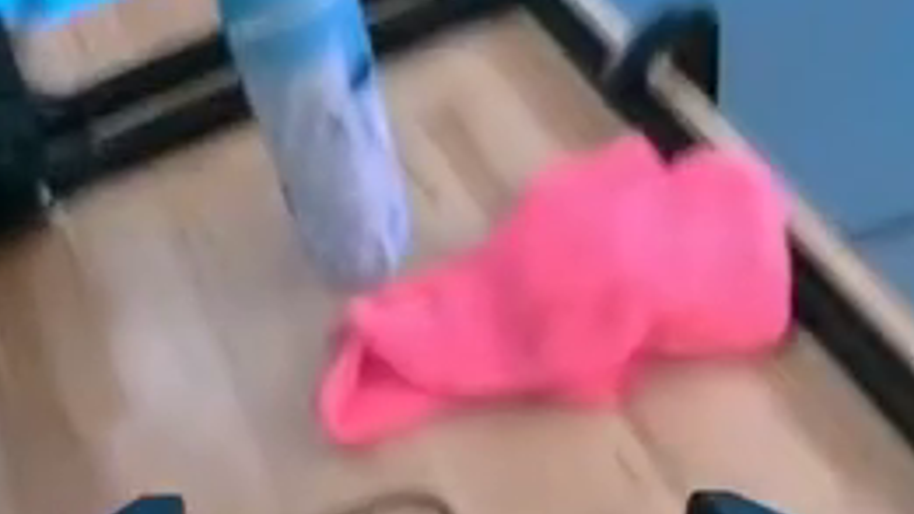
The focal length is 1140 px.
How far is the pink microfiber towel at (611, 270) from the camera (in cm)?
53.5
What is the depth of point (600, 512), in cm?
49.3
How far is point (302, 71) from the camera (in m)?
0.484
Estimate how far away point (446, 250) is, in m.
0.599
